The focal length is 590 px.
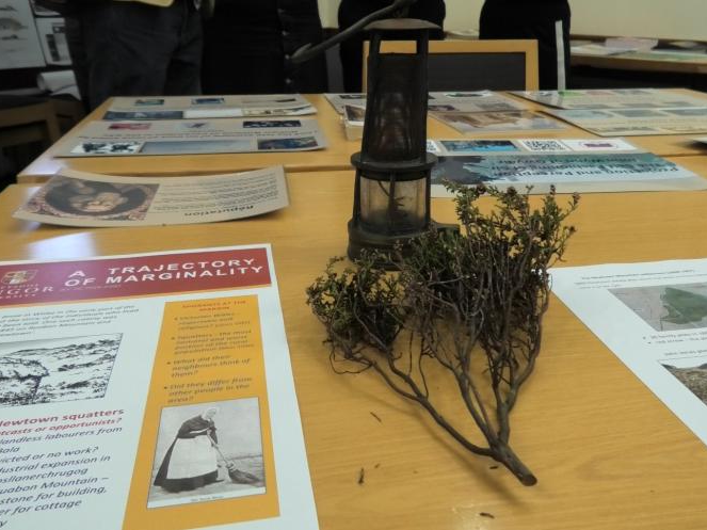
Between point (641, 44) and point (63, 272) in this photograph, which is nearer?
point (63, 272)

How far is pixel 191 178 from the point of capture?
88 centimetres

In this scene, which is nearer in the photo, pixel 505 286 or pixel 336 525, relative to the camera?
pixel 336 525

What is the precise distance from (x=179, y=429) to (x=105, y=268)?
0.29m

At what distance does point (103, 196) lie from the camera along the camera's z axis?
80cm

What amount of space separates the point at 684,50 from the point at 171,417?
116 inches

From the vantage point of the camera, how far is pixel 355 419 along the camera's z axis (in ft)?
1.34

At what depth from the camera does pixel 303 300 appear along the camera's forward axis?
56cm

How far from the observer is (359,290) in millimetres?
464

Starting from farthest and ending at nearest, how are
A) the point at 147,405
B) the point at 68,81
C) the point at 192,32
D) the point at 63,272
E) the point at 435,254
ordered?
the point at 68,81 > the point at 192,32 > the point at 63,272 > the point at 435,254 > the point at 147,405

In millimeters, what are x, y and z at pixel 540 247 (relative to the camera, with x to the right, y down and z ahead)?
(153, -14, 484)

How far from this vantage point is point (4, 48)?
2939 millimetres

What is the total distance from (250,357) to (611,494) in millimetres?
271

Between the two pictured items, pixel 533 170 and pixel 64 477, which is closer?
pixel 64 477

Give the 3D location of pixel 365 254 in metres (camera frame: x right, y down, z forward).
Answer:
(0.01, -0.01, 0.49)

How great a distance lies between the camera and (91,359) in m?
0.46

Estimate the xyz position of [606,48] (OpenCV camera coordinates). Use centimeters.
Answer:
(118, -101, 276)

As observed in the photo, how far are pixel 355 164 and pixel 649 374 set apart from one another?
32 centimetres

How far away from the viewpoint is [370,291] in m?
0.48

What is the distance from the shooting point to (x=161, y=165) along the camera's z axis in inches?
37.2

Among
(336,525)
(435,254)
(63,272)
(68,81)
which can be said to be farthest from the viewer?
(68,81)

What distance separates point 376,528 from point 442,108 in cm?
117

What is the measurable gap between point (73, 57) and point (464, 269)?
5.67 feet
